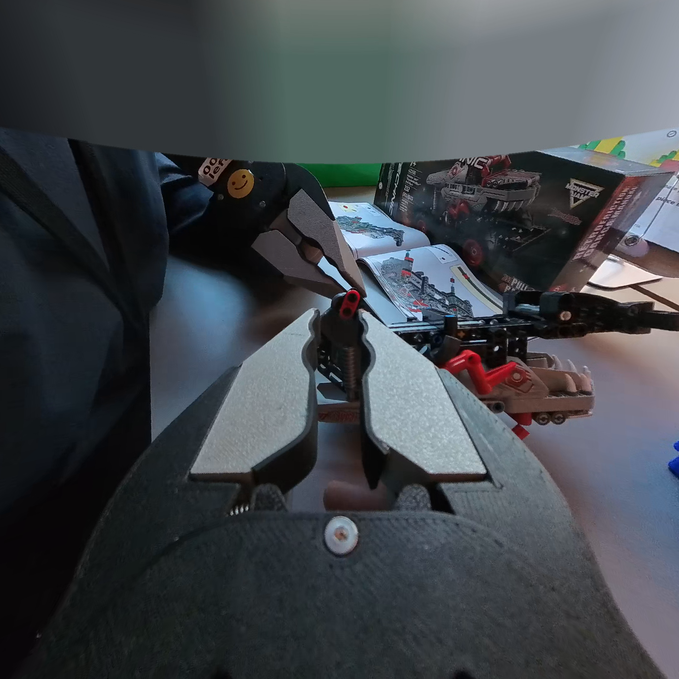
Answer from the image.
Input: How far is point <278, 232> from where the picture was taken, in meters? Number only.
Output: 0.235
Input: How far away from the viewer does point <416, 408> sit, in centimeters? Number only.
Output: 8.0
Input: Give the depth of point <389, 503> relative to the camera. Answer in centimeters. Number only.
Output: 16.1
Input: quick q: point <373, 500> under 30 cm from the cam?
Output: Yes.
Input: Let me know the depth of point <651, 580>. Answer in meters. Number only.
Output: 0.150
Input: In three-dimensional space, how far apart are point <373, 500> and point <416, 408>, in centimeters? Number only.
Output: 11.0
